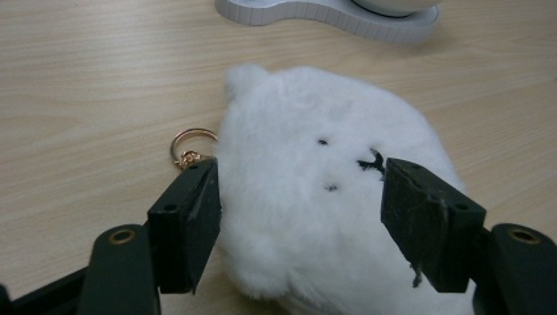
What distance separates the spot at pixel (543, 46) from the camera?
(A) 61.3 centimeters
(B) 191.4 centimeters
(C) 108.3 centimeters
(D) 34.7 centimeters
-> D
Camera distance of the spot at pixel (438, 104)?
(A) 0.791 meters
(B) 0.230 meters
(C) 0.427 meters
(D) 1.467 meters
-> B
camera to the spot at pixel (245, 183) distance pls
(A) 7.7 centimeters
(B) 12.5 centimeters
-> B
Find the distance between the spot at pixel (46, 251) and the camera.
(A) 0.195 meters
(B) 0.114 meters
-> B
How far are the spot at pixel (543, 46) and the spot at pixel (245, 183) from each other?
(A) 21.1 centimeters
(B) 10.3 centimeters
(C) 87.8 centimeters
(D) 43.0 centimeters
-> D
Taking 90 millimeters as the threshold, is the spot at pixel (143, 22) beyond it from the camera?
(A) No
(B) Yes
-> B
